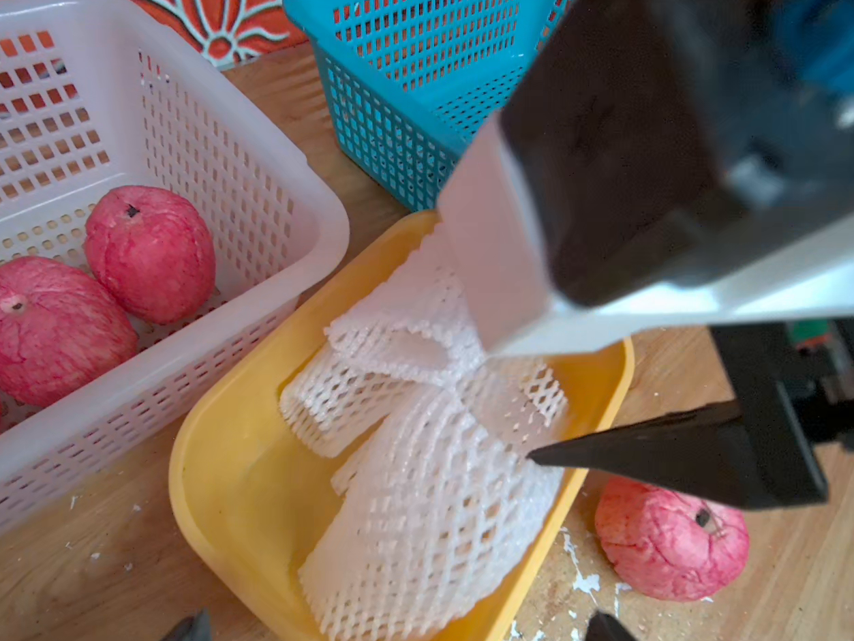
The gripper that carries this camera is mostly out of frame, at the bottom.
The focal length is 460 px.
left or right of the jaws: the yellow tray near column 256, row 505 left
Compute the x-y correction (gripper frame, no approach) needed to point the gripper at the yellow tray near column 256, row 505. 7.8 cm to the left, 8.5 cm down
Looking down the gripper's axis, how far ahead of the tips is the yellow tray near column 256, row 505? 13.3 cm
